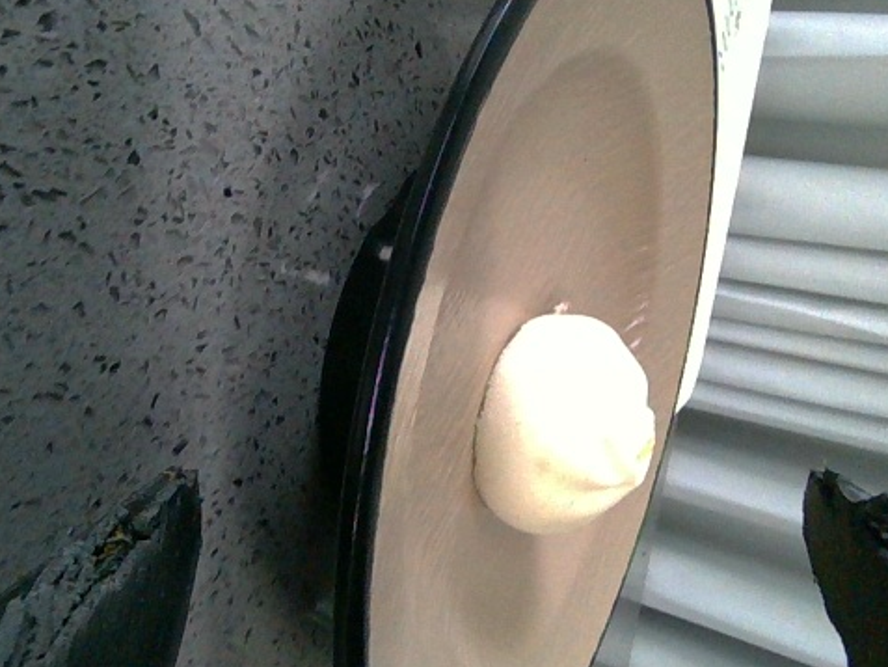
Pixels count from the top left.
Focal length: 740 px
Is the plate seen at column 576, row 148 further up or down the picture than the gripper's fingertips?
Up.
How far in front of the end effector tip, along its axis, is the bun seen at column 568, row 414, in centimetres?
6.3 centimetres.
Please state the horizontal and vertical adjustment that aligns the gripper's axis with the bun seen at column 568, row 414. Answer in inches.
1.0 inches to the right; 1.3 inches down.
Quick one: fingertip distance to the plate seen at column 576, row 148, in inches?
5.0 inches.
